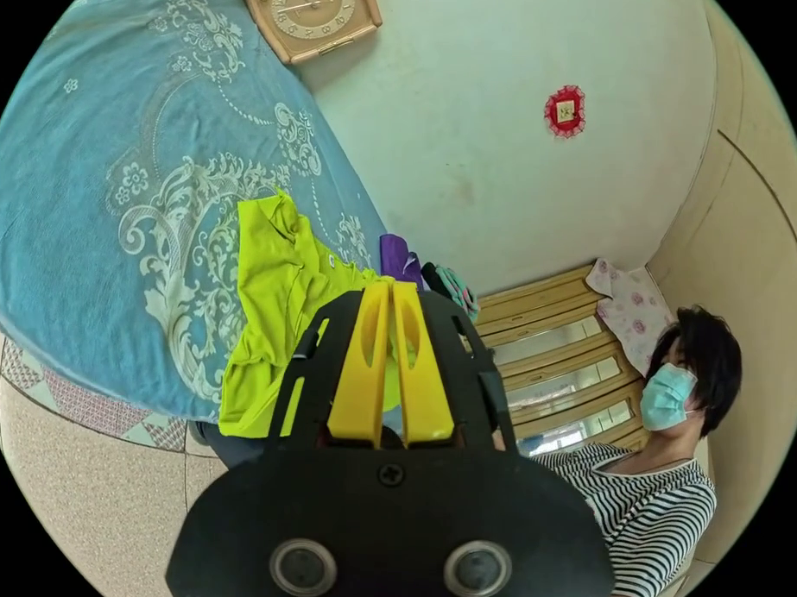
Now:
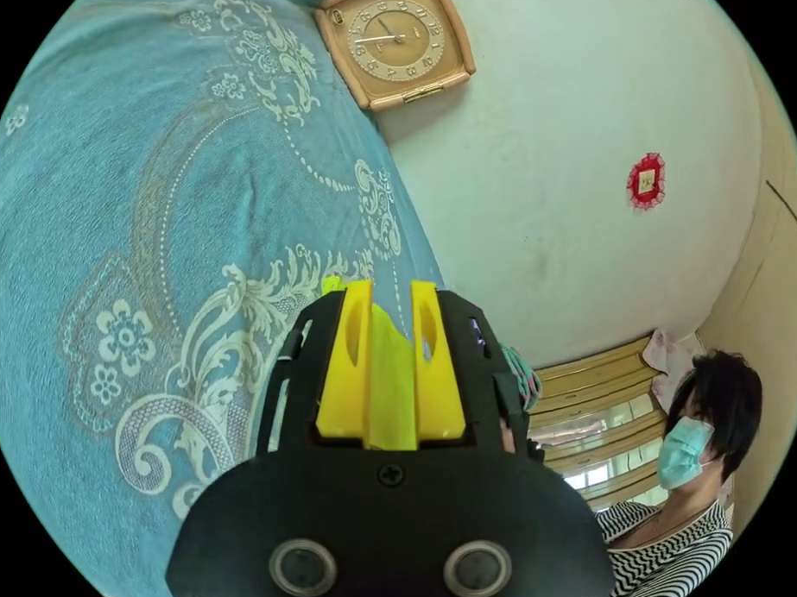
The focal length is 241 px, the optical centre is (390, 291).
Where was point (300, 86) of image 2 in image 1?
[229, 55]
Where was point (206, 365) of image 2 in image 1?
[172, 199]
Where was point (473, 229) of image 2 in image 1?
[396, 159]
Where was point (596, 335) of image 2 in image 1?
[535, 260]
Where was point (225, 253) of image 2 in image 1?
[184, 150]
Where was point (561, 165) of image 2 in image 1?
[471, 96]
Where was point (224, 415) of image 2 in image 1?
[177, 226]
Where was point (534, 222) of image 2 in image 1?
[452, 148]
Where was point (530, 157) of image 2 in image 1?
[440, 91]
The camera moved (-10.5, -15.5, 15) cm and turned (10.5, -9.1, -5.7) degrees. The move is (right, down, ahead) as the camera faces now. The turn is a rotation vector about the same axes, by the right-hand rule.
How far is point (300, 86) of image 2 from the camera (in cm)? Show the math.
In image 1: (229, 55)
Lens distortion: too large to triangulate
Depth by eye ~ 32.4 cm
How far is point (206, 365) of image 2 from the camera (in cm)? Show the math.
In image 1: (172, 199)
Lens distortion: too large to triangulate
Depth by eye ~ 14.0 cm
